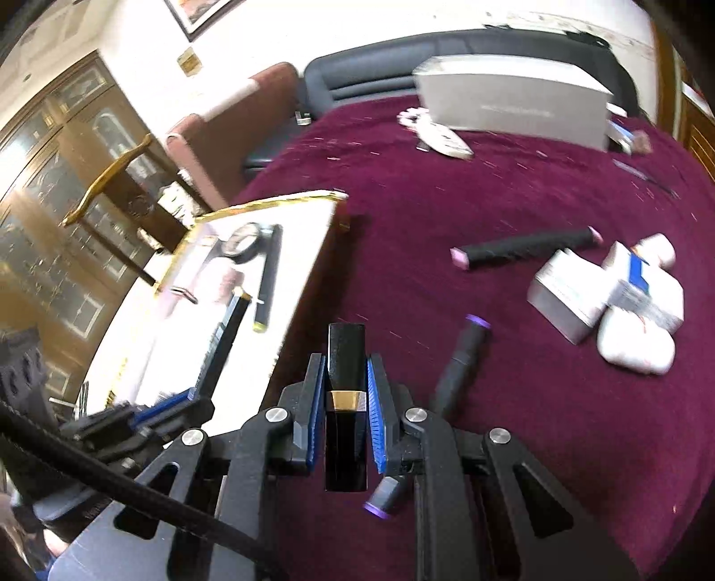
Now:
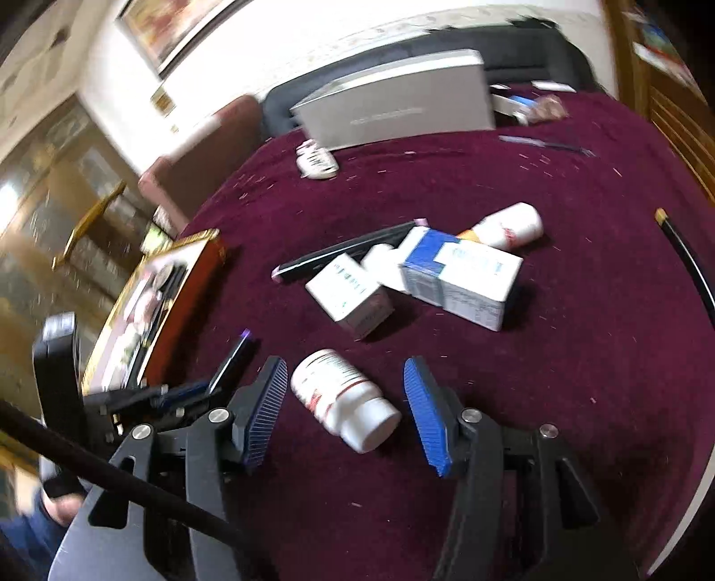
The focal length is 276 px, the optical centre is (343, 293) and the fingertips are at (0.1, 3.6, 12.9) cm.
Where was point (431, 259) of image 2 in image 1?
[640, 277]
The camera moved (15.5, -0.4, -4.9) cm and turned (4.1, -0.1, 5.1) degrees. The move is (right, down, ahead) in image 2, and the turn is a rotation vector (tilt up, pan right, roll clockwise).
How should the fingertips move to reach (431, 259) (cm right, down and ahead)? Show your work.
Match in image 1: (640, 277)
Lens distortion: too large to triangulate
Depth by eye ≈ 16.1 cm
Right of the camera ≈ 5.4 cm
Down from the camera ≈ -2.1 cm
From the fingertips = (right, down, depth) - fingertips = (5.4, -2.1, 16.1) - (0.1, 3.6, 12.9) = (5.3, -5.7, 3.2) cm
Between the fingers? no
